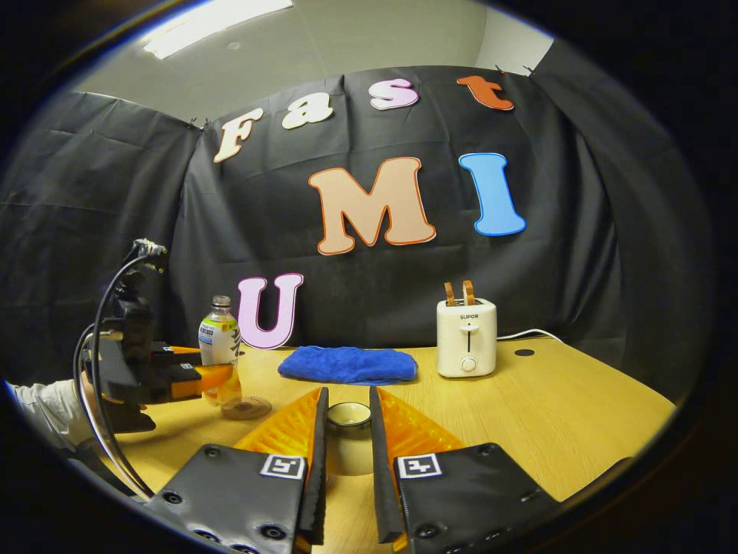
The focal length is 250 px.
| closer one (the surface at (450, 109), the surface at (550, 185)) | surface at (550, 185) |
| depth at the surface at (360, 261) (cm) | 76.2 |
| the surface at (528, 170) / the surface at (557, 247) distance (cm) | 29.7 |
| depth at the surface at (495, 152) (cm) | 65.3 |
| the surface at (492, 197) z-depth (cm) | 65.5 |
| estimated depth of the surface at (528, 170) (cm) | 61.8 |
| the surface at (557, 247) distance from lens (cm) | 58.8 |
